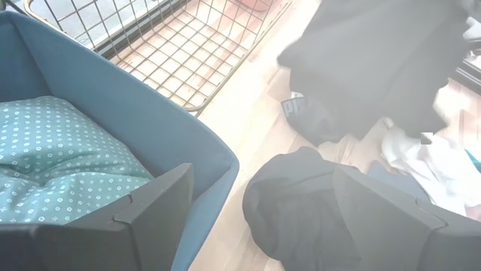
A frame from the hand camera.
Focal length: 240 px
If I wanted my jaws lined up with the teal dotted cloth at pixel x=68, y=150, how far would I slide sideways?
Estimate: 18.0 cm left.

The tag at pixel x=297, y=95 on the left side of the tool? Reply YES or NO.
NO.

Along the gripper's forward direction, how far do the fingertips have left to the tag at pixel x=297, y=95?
Roughly 35.1 cm.

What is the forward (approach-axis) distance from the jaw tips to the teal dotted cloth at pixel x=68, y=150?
That'd be 11.8 cm.

